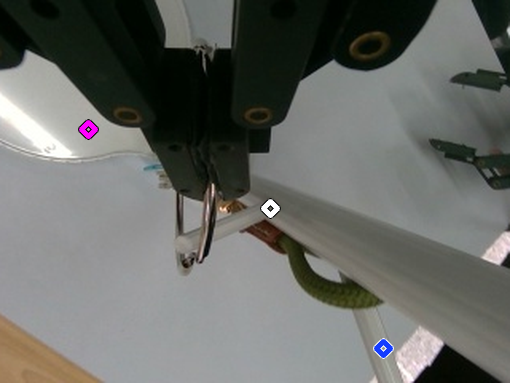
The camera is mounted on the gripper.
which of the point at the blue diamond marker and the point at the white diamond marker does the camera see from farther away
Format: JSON {"estimate": "point at the white diamond marker"}
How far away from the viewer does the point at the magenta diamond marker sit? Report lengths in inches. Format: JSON {"estimate_in": 9.6}
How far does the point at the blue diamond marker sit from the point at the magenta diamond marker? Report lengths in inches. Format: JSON {"estimate_in": 9.0}
